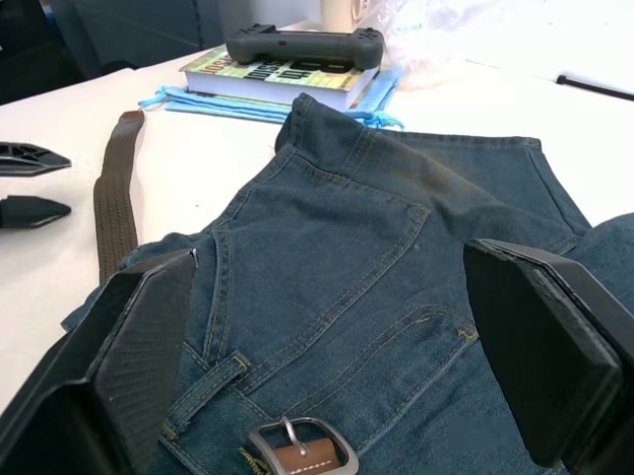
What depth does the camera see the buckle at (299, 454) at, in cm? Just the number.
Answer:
17.4
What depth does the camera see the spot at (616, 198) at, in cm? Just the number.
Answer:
33.7
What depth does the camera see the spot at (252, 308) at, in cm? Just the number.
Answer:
25.5
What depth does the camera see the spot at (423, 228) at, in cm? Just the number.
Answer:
30.6
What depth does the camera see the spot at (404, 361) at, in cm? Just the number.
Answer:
22.2
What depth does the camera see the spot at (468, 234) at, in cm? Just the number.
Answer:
29.7
